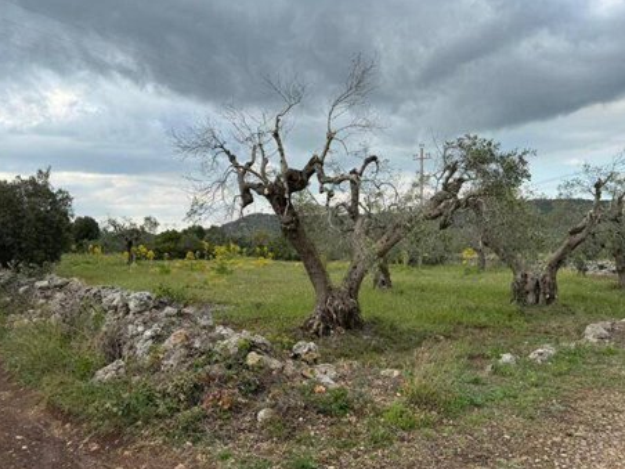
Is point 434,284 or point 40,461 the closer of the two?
point 40,461

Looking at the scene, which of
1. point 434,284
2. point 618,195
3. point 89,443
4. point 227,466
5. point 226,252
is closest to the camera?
point 227,466

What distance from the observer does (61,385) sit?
357 inches

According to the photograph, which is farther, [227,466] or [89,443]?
[89,443]

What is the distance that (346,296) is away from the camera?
1390 cm

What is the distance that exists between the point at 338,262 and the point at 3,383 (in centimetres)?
3582

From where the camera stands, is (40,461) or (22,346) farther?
(22,346)

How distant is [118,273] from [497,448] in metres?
28.5

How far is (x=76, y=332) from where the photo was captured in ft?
39.9

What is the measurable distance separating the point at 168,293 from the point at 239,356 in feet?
38.0

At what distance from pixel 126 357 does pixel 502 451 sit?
600 centimetres

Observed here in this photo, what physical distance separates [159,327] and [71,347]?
1669 mm

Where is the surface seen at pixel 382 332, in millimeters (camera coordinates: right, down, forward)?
(1621, 2274, 13918)

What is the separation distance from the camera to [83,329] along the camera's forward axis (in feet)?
39.1

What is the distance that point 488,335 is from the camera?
1446 centimetres

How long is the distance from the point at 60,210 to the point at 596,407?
90.7 ft

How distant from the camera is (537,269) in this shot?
20.3 meters

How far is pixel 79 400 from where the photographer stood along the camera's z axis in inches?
323

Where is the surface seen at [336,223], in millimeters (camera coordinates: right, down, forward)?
(648, -290, 15991)

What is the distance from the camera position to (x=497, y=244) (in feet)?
63.7

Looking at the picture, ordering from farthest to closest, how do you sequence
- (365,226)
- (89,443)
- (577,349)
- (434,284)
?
1. (434,284)
2. (365,226)
3. (577,349)
4. (89,443)

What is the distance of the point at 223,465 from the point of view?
5.90m

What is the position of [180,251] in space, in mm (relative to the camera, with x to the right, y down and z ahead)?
(-11600, 1476, 53992)
